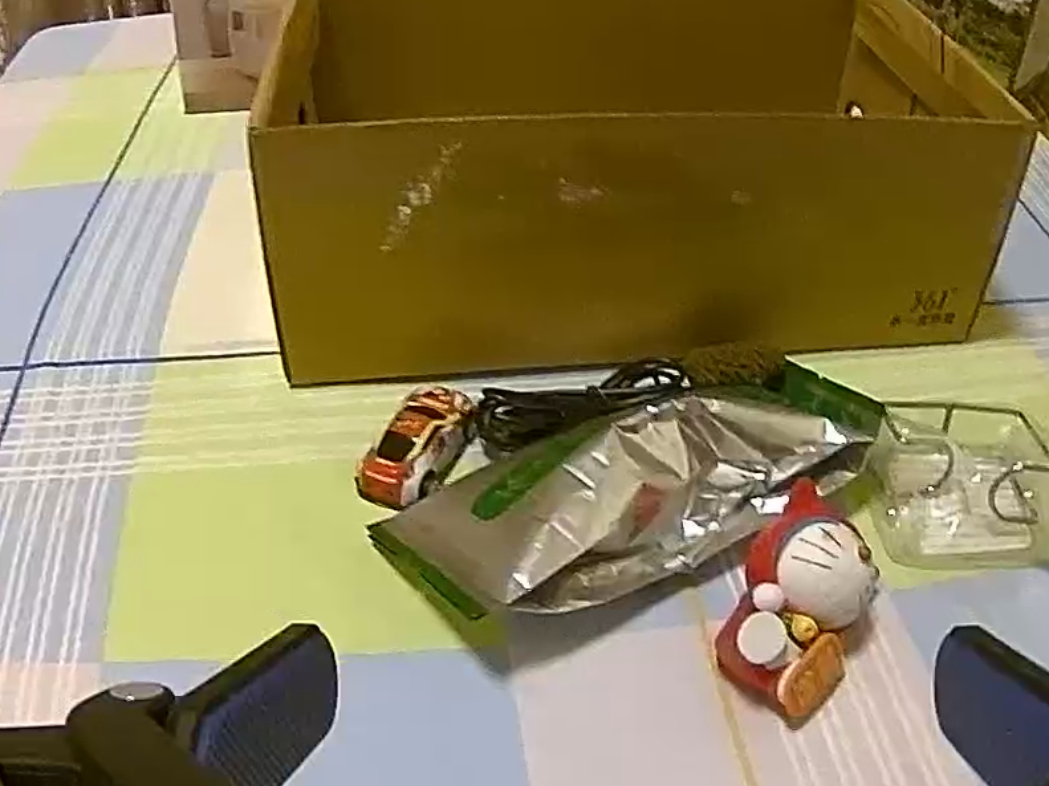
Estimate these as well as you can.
Question: which is wider irl, the figurine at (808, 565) or the cardboard box at (513, 158)?
Answer: the cardboard box

Question: Which way across the photo must the figurine be dragged so that it reaches the cardboard box at (513, 158)? Answer right or left.
Answer: left

Question: The figurine doesn't move. Which way, right or left, does the little car need to travel in the image to reach it?
Answer: right

Question: Answer up or down. In the frame, which way is the figurine from the little car?
Answer: down

Question: If someone slid the cardboard box at (513, 158) over to the figurine, would it travel up or down in the frame?
Answer: down

